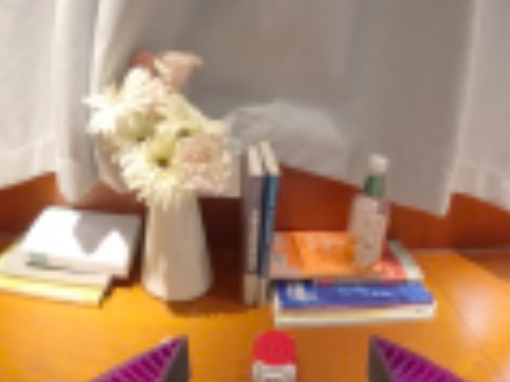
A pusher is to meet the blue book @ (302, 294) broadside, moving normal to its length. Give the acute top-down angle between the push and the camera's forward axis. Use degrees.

1°

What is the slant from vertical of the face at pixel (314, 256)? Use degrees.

89°

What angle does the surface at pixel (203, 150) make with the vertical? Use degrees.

34°

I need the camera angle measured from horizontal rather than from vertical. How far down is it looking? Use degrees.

23°

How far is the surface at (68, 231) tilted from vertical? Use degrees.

81°

